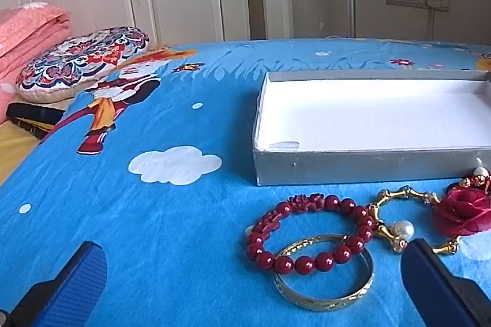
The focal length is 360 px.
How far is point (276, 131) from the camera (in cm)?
34.5
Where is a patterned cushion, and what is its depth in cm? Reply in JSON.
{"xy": [58, 73], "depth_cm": 71.0}
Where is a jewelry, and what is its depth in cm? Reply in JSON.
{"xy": [302, 203], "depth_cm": 25.0}
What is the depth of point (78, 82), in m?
0.72
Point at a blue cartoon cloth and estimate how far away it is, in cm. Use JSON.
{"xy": [145, 169], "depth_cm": 31.8}
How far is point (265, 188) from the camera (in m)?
0.28
